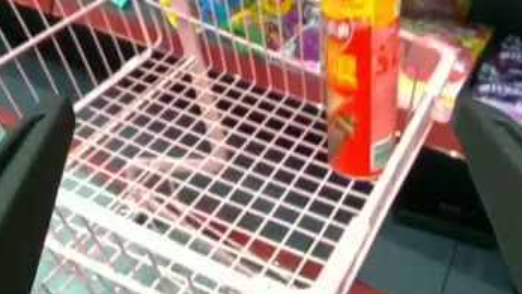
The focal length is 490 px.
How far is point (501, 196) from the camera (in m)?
0.107
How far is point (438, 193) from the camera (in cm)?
101.4
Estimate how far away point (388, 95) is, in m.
0.430
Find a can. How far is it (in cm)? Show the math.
Position in the image: (363, 59)
Edges: (324, 59), (399, 59)
Size in the image = 399 - 324 = 75 px
Real size: about 6.2 cm
Depth = focal length * real size / size in the image = 490 * 6.2 / 75 = 40.5 cm
